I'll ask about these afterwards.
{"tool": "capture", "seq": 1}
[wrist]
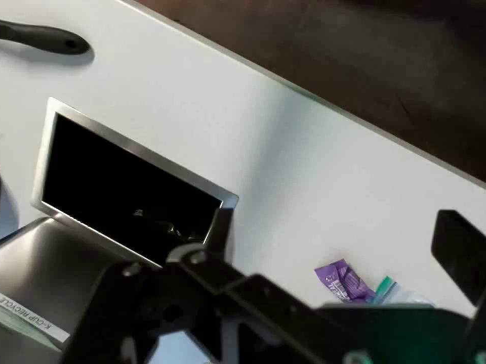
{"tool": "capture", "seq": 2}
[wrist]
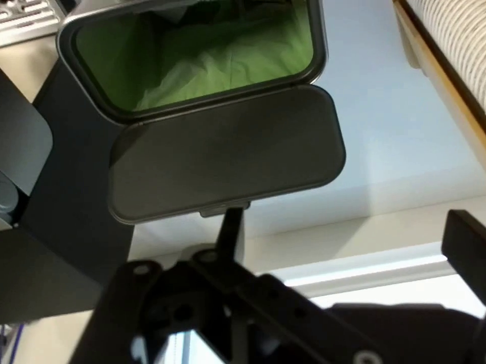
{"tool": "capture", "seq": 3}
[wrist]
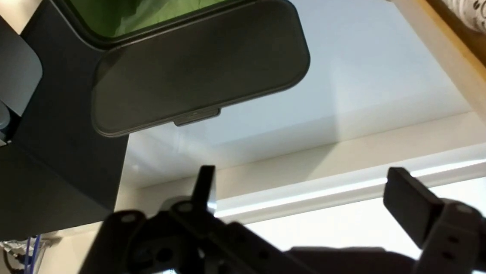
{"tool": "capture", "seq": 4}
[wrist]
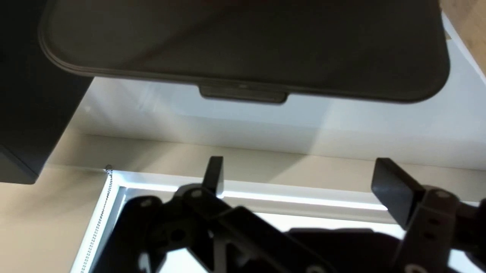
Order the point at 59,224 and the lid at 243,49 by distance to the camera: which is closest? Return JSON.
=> {"estimate": "lid at 243,49"}
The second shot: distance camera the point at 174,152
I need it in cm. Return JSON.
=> {"estimate_cm": 37.4}
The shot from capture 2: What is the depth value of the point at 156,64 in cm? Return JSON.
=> {"estimate_cm": 45.0}
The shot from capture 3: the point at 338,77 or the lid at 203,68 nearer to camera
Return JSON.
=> {"estimate": "lid at 203,68"}
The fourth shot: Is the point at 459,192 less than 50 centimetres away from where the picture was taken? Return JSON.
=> {"estimate": false}
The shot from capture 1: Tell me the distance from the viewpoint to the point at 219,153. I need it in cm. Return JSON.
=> {"estimate_cm": 46.7}
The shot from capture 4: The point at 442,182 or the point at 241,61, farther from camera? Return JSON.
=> {"estimate": "point at 442,182"}
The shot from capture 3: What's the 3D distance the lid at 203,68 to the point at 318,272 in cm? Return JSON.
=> {"estimate_cm": 26.2}
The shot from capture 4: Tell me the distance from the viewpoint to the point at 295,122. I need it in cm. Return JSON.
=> {"estimate_cm": 68.1}
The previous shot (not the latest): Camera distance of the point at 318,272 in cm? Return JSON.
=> {"estimate_cm": 8.5}
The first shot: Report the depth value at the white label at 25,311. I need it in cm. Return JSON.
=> {"estimate_cm": 43.7}
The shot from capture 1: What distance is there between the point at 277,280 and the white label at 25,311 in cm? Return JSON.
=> {"estimate_cm": 30.6}
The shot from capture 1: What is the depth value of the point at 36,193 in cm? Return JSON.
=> {"estimate_cm": 57.3}
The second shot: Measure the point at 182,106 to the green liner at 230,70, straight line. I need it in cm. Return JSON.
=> {"estimate_cm": 6.6}
